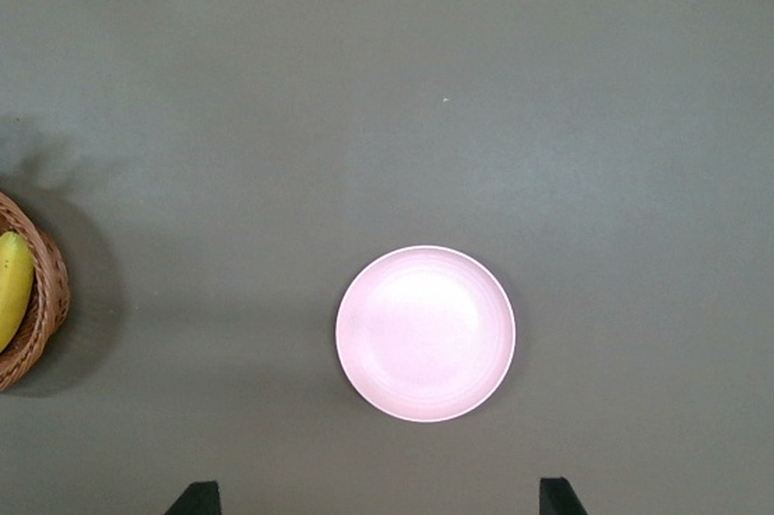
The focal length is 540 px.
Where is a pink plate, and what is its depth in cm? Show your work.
Pixel: (426, 334)
Opposite edges: (336, 334), (516, 334)
Size in pixels = 516 - 336 = 180 px
Physical size: about 19.8 cm
Depth = focal length * physical size / size in pixels = 540 * 19.8 / 180 = 59.4 cm
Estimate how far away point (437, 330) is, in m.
0.605
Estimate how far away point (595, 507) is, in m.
0.628
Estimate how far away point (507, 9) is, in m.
0.571
